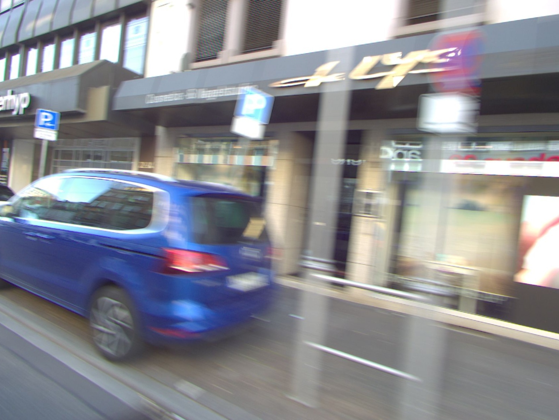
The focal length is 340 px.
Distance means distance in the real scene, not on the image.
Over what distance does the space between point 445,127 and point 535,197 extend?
3696mm

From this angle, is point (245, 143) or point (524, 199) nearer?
point (524, 199)

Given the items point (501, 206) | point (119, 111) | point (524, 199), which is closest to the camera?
point (524, 199)

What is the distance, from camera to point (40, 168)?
556 inches

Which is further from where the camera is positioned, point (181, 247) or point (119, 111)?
point (119, 111)

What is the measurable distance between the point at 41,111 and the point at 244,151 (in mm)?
4920

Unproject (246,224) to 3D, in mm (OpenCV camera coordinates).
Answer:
(-337, 143, 3462)

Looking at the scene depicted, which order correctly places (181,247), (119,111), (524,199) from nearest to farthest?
(181,247)
(524,199)
(119,111)

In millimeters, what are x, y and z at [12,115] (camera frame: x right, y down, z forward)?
(-7300, -2477, 9200)

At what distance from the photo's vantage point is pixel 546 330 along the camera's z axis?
4771 millimetres

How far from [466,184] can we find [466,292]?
1.71 metres

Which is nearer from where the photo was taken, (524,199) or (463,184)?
(524,199)

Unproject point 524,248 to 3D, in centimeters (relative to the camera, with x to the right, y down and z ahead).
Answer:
(344, 52, 497)

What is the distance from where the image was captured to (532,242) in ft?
16.4

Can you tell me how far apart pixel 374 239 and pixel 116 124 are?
20.8 feet

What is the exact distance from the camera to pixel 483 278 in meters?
5.68

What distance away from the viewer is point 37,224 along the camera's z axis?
3789mm

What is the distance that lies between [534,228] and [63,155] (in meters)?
16.7

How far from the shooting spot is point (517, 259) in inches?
203

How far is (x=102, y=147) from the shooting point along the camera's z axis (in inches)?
501

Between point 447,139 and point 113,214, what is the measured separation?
2.93 m

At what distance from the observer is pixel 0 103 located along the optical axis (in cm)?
960

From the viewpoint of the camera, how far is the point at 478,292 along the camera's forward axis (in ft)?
18.9
